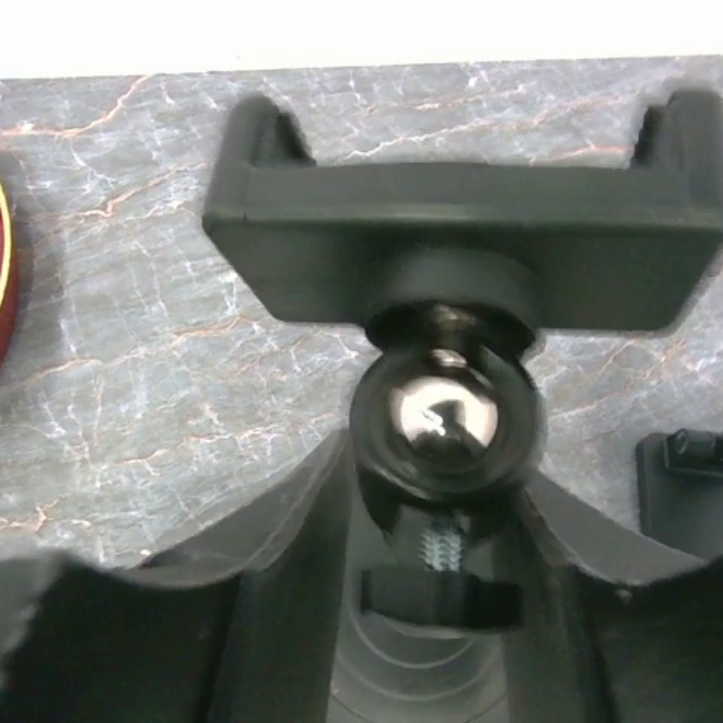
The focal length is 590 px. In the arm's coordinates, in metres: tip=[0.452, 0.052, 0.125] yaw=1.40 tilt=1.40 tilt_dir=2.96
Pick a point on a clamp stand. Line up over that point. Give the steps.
Clamp stand: pixel (466, 219)
Where the gripper would land: (417, 445)
Error right in the image ≈ 0.002 m
Error up in the image ≈ 0.004 m
Image right, in the arm's axes = (cos(yaw), sin(yaw)) = (cos(1.40), sin(1.40)) = (0.170, 0.985)
Image up, in the arm's axes = (-sin(yaw), cos(yaw)) = (-0.985, 0.170)
Move = error right * image right + error up * image up = 0.002 * (0.170, 0.985) + 0.004 * (-0.985, 0.170) = (-0.004, 0.003) m
Goal = tip + move = (0.452, 0.052) + (-0.004, 0.003) = (0.448, 0.055) m
Distance to move = sqrt((-0.004)^2 + 0.003^2) = 0.005 m
Lined up to begin with (within 0.02 m)? 0.005 < 0.02, so yes
